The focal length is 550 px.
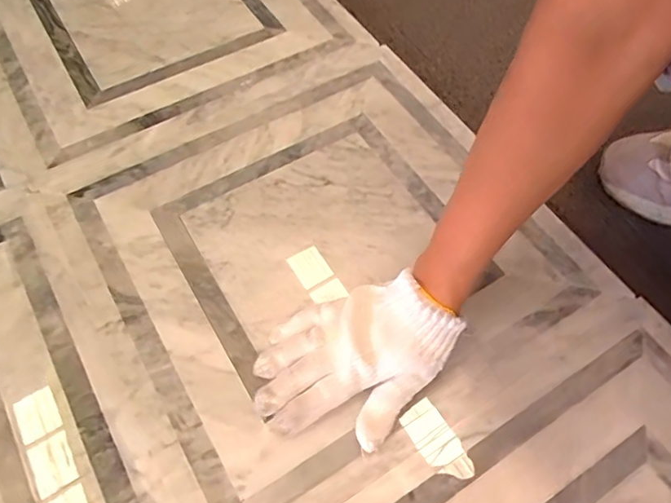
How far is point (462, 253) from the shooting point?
369 millimetres

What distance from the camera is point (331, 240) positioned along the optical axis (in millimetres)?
515

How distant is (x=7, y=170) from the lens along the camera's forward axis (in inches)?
23.04

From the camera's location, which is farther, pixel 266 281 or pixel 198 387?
pixel 266 281

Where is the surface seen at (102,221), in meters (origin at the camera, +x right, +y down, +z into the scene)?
(-0.219, -0.028, 0.548)

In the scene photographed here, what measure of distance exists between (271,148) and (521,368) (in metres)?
0.328

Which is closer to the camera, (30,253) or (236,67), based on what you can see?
(30,253)

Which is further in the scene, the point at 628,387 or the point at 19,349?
the point at 19,349

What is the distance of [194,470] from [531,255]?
332 millimetres

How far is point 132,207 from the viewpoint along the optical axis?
55.1 cm

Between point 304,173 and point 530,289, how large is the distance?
24.7 cm

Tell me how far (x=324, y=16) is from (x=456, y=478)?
54.9 cm

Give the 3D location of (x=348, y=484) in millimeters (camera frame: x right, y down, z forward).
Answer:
(10, 171, 402)

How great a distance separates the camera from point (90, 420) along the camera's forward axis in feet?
1.451

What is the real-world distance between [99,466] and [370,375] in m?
0.212

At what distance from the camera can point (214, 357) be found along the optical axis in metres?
0.463

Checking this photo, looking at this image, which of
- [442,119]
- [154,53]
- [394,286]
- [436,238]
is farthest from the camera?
[154,53]

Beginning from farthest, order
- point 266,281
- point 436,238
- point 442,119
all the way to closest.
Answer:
point 442,119 → point 266,281 → point 436,238

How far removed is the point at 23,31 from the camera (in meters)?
0.719

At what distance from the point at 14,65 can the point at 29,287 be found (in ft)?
1.019

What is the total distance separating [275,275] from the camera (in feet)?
1.639

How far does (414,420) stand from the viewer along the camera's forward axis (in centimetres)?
42.2

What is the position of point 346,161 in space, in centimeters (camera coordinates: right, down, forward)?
(1.2, -9.1, 56.5)
